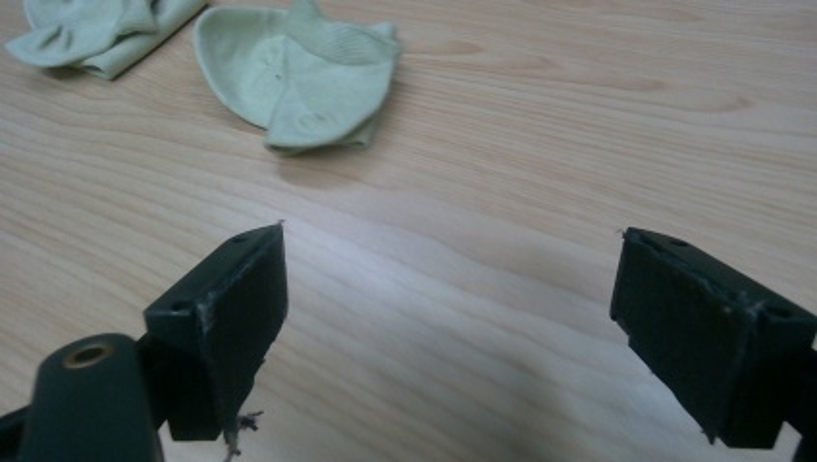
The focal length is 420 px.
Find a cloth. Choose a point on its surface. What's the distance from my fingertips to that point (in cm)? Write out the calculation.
Where the fingertips would meet: at (440, 255), depth ≈ 11.2 cm
Cloth: at (295, 66), depth ≈ 19.1 cm
Ahead = object depth - fingertip depth = 19.1 - 11.2 = 7.9 cm
Right of the fingertips ≈ -6.0 cm
Down from the fingertips ≈ -8.2 cm
Straight-line distance = √(ahead² + right² + down²) = √(7.9² + (-6.0)² + (-8.2)²) = 12.9 cm
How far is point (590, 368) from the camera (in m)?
0.124
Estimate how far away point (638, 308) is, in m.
0.086
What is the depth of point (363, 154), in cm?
17.5
